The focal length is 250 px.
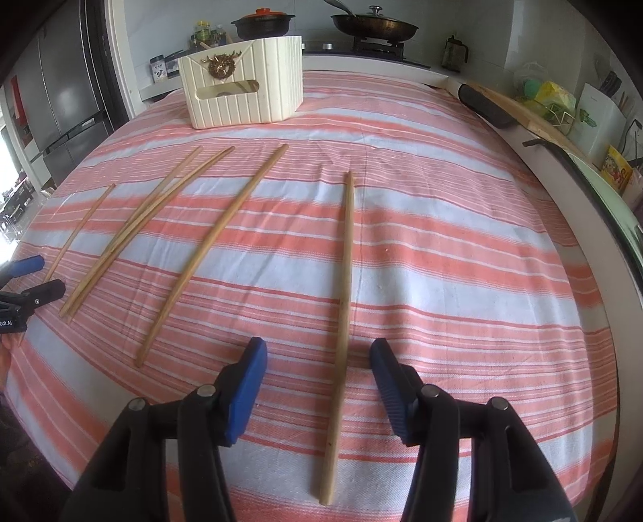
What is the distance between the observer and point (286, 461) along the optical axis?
0.295 ft

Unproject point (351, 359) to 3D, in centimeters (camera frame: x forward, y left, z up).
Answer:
(12.0, -1.8, -4.2)

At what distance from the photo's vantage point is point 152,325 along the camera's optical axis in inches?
5.00

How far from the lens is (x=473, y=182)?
0.694ft

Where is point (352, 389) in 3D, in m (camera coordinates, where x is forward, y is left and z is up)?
(0.111, -0.017, -0.054)

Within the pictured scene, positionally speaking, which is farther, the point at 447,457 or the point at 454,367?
the point at 454,367

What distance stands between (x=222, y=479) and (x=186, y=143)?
0.355 metres

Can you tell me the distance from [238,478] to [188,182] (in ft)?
0.789

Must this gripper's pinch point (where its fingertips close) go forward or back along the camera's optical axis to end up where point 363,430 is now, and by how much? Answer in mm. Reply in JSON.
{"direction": "back", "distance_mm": 31}

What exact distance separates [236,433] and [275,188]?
0.181 meters

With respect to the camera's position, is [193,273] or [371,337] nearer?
[371,337]

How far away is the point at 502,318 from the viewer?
129 millimetres

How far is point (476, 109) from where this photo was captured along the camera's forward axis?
1.152ft

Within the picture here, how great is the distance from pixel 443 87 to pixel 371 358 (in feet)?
2.564

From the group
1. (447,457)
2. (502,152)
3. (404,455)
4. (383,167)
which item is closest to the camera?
(447,457)

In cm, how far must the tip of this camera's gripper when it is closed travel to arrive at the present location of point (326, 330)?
0.9

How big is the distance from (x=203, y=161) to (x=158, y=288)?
0.159 m

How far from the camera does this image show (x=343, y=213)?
0.586 feet

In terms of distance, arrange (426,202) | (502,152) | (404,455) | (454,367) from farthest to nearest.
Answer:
1. (502,152)
2. (426,202)
3. (454,367)
4. (404,455)

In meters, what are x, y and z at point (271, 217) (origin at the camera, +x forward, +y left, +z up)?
(0.177, 0.034, 0.045)

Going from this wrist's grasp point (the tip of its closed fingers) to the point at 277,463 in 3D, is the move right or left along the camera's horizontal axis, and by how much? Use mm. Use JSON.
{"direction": "left", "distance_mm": 20}

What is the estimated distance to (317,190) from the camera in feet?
0.639

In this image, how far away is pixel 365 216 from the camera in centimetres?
17.7

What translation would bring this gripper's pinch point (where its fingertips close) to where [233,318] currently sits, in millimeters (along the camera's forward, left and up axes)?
(3, 48, 14)

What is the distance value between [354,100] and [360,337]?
1.265ft

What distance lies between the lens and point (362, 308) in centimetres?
13.6

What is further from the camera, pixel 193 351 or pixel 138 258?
pixel 138 258
